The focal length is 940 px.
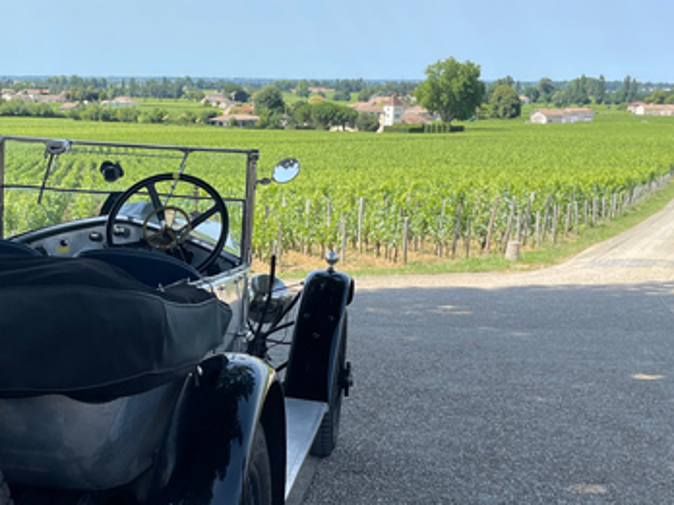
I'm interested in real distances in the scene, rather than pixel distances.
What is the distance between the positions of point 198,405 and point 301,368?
210 cm

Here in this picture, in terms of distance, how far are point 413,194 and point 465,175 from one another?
1205cm

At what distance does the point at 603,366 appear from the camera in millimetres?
8334

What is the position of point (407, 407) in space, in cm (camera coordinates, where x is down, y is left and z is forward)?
(105, -46, 655)

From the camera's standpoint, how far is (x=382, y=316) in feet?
34.6

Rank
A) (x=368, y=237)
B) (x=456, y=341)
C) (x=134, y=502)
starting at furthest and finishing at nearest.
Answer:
(x=368, y=237)
(x=456, y=341)
(x=134, y=502)

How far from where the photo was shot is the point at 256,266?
18.8m

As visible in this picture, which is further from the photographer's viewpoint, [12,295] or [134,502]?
[134,502]

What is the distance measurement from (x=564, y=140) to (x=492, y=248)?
64.5 m

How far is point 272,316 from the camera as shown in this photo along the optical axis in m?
5.68

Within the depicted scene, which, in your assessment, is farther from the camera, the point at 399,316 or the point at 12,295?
the point at 399,316

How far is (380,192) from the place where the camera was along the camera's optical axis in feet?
74.7

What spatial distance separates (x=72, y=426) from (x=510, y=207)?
20.7 metres

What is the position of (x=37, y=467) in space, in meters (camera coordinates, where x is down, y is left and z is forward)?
(0.52, 0.72, 2.18)

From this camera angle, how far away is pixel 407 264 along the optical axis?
19.4 m

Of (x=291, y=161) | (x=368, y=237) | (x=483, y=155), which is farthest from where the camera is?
(x=483, y=155)

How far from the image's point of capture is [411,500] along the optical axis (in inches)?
188

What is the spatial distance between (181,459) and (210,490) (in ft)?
0.51

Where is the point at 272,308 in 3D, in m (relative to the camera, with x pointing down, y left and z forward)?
(0.34, 0.39, 5.69)

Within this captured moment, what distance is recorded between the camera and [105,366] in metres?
2.02

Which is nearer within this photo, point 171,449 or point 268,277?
point 171,449

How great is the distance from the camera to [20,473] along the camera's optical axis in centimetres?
219

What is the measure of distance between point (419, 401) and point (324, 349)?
6.66ft
